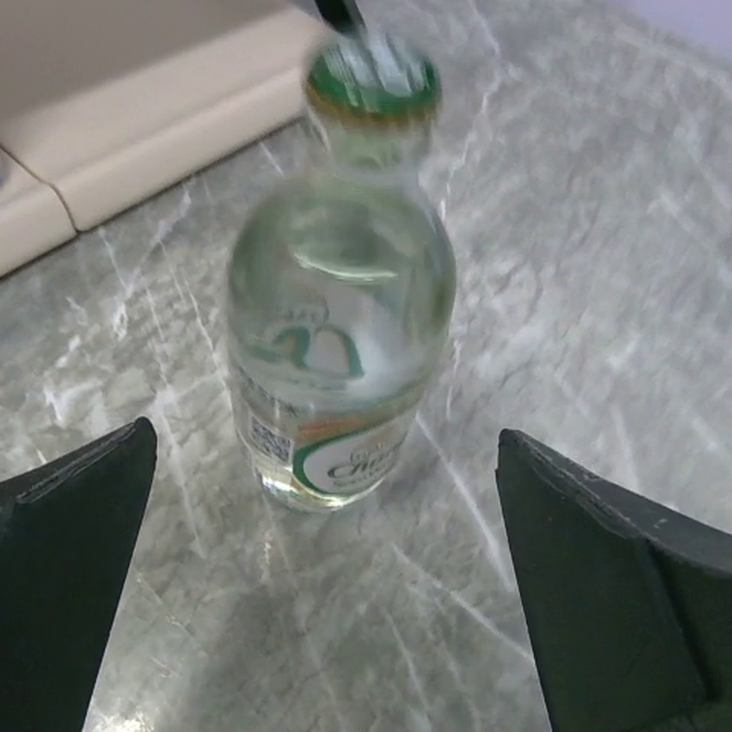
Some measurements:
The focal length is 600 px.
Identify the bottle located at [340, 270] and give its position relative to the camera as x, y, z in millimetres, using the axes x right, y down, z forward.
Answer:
(-1, -23, 137)
